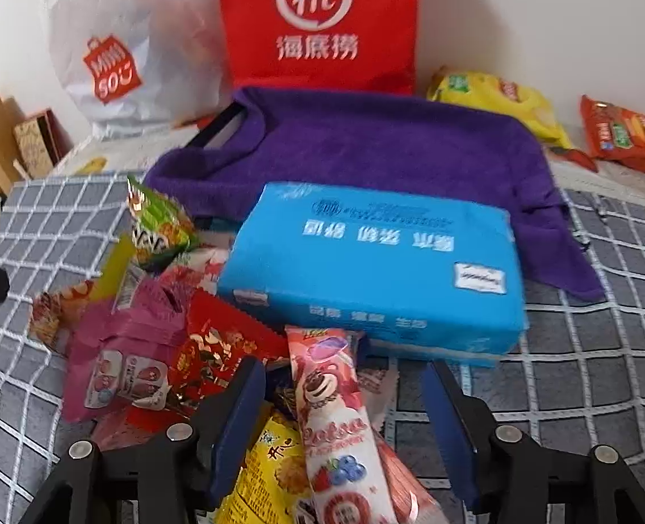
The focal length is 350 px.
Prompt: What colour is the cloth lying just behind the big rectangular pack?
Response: Purple

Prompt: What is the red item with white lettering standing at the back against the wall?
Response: Bag

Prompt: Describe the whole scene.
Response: A two-fingered black and blue gripper reaches over a pile of colourful snack packets on a grey cloth with white grid lines. A blue pack with white lettering and a purple cloth lie behind the snacks. Shopping bags and more snack packets stand at the back against a pale wall.

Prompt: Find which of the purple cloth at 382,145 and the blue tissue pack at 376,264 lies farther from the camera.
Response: purple cloth

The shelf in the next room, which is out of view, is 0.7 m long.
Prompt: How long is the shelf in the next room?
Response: 0.7 m

